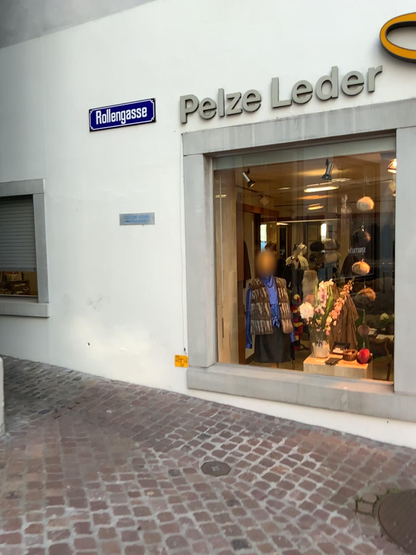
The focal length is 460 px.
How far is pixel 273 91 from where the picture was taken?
11.9 ft

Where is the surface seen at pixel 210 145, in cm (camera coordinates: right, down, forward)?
(1, -112, 395)

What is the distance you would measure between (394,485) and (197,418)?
1.53 metres

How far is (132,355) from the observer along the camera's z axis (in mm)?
4480

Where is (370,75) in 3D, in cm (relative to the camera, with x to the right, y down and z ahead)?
(116, -143, 331)

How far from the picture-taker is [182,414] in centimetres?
381

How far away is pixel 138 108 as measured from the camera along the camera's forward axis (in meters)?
4.22

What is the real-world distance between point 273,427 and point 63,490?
66.7 inches

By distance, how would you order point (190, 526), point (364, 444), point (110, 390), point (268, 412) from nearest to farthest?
point (190, 526)
point (364, 444)
point (268, 412)
point (110, 390)

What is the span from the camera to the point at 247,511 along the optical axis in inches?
99.6

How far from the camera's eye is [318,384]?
3.66 meters

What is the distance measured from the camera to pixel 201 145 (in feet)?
13.1

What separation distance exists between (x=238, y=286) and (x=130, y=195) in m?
1.42

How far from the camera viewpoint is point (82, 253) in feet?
15.2

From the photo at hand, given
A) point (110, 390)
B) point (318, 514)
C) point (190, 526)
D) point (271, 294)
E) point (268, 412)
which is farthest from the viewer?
point (271, 294)

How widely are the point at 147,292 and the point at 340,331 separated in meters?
1.88

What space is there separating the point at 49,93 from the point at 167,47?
4.57 ft

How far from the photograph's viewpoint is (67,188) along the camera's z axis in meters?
4.67

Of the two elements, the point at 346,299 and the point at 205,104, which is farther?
the point at 346,299

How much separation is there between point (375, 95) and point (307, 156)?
2.21ft

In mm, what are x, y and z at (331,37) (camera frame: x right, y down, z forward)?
(910, -1772, 3420)

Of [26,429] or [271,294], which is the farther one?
[271,294]

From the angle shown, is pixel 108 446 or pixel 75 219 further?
pixel 75 219
